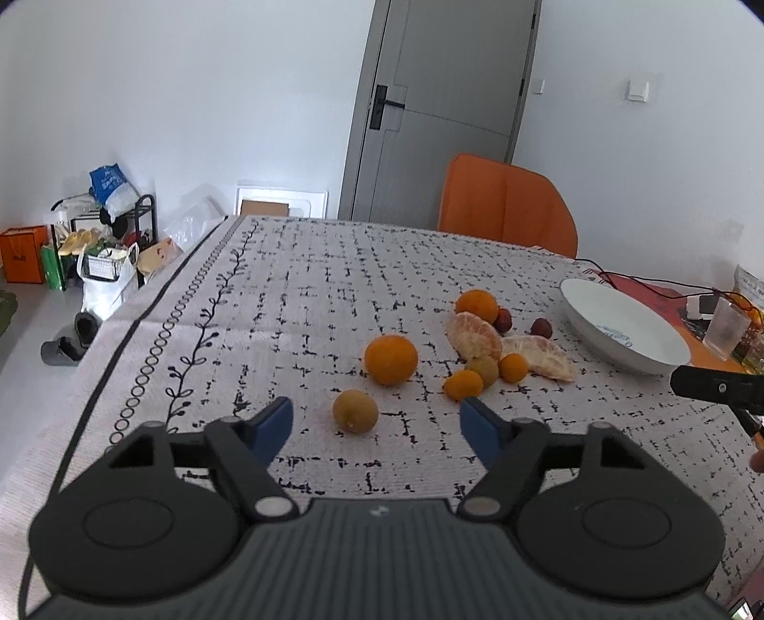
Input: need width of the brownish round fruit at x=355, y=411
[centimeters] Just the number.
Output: 2.9
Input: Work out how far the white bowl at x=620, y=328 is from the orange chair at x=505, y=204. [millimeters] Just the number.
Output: 617
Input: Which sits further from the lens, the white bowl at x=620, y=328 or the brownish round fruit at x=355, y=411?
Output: white bowl
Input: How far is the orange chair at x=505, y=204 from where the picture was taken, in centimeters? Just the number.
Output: 92.9
